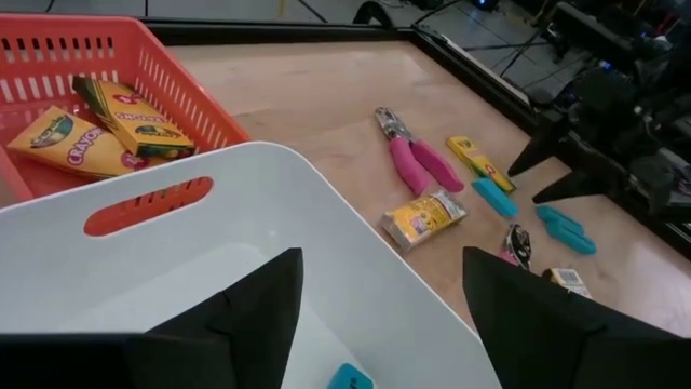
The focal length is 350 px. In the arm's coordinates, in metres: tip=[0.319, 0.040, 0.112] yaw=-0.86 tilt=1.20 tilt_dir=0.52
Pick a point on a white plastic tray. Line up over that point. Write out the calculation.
White plastic tray: at (216, 269)
Where the gripper would land: (270, 382)
Offset right in the image ~ -0.043 m
Offset up in the image ~ 0.057 m
Image right, in the arm's axes = (cos(yaw), sin(yaw)) = (cos(-0.86), sin(-0.86)) = (0.652, -0.758)
Image up, in the arm's axes = (-sin(yaw), cos(yaw)) = (0.758, 0.652)
Move = offset right * image right + offset up * image up = -0.043 * (0.652, -0.758) + 0.057 * (0.758, 0.652) = (0.015, 0.070) m
New position = tip + move = (0.319, 0.040) + (0.015, 0.070) = (0.334, 0.110) m
Distance to move = sqrt(0.015**2 + 0.070**2) = 0.072 m
Lined up before the move (within 0.02 m)? 0.072 >= 0.02, so no
